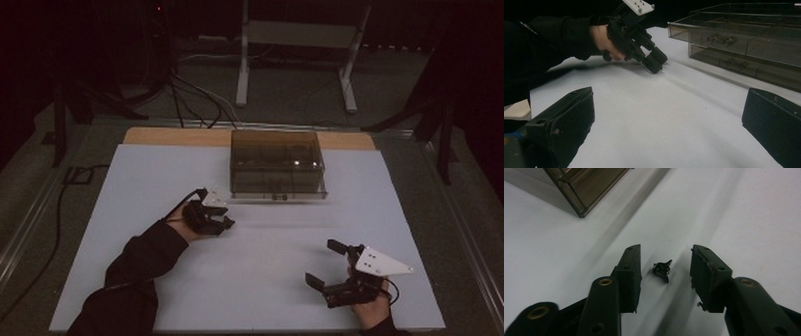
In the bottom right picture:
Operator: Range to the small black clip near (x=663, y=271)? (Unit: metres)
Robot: 0.11 metres.
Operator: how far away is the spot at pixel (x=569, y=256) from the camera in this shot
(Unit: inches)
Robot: 5 inches.
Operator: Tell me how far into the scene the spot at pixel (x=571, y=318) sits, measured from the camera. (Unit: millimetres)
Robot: 62 millimetres.
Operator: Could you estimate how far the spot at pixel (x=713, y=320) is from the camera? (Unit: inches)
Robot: 4 inches.
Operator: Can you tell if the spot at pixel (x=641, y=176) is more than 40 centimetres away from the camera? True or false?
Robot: False.
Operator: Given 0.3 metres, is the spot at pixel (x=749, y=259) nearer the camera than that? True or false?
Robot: True.
